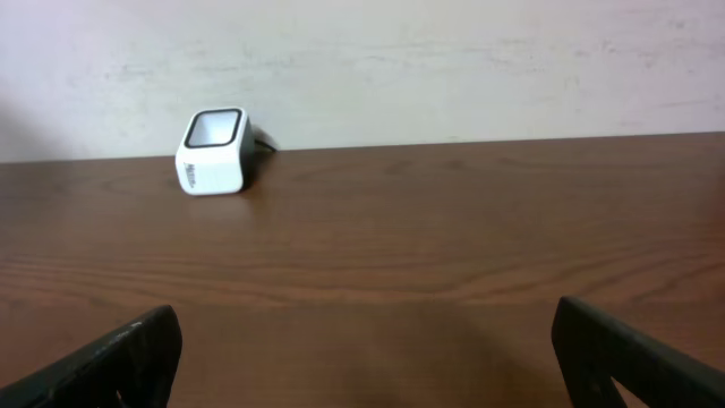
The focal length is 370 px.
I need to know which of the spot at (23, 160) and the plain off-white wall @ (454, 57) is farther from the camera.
The spot at (23, 160) is deeper.
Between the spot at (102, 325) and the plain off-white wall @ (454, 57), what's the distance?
52.7 centimeters
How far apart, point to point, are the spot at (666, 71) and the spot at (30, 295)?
About 83.3 centimeters apart.
